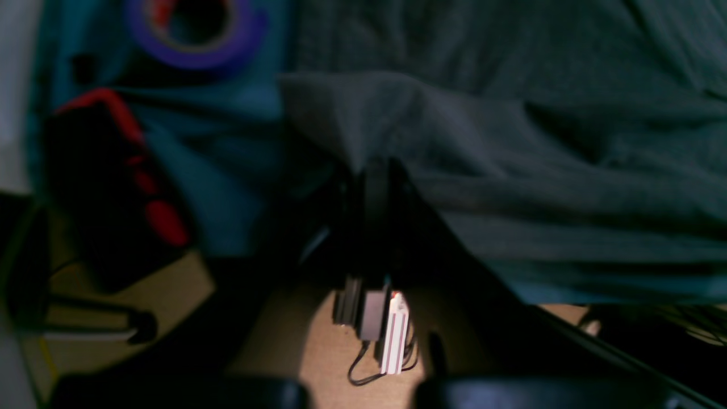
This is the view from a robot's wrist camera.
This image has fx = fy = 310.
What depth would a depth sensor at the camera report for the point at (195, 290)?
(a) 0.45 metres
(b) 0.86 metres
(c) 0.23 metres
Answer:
b
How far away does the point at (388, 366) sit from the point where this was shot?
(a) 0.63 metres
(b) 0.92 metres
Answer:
b
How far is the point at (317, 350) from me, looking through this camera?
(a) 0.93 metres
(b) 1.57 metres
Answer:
a
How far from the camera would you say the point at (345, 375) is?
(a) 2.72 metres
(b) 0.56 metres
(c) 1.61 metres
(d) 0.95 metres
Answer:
d
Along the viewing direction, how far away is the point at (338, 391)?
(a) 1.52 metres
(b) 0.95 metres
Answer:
b
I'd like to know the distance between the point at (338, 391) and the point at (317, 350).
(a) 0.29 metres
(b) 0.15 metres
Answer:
b
